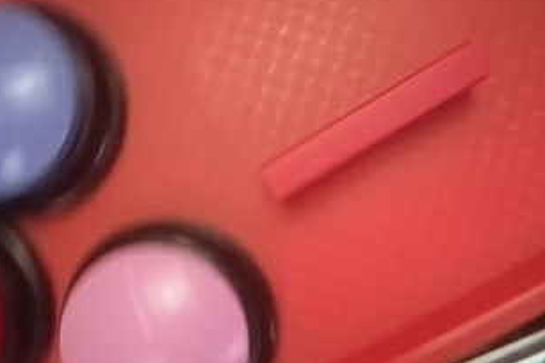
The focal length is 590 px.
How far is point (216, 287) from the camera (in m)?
0.214
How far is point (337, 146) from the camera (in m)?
0.213
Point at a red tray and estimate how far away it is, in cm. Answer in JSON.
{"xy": [250, 27], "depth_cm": 24.1}
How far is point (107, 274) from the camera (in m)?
0.213
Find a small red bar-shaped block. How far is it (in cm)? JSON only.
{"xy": [463, 68], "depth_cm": 21.0}
